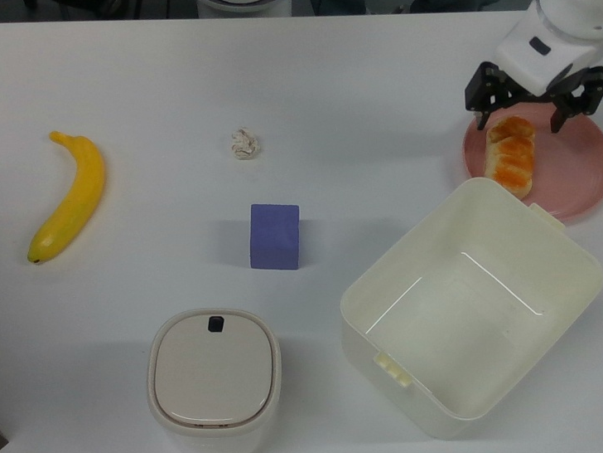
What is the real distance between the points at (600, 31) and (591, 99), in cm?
16.5
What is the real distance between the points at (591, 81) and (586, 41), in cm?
13.2
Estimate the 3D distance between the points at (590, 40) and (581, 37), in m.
0.010
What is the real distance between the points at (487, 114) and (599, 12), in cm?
22.0
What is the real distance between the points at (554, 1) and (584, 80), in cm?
15.7
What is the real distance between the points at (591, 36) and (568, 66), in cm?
3.3
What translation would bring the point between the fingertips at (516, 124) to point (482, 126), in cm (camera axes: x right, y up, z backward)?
-4.5, -0.6, 1.1
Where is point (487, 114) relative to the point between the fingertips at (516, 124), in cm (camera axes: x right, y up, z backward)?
-4.6, 0.4, 3.7
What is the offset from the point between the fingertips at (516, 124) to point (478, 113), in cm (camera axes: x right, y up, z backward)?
-5.5, 0.6, 3.1
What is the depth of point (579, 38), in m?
0.706
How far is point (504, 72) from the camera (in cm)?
82.8
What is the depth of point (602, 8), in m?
0.669
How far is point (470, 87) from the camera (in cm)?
86.8
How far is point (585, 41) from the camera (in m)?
0.709
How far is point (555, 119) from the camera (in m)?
0.909
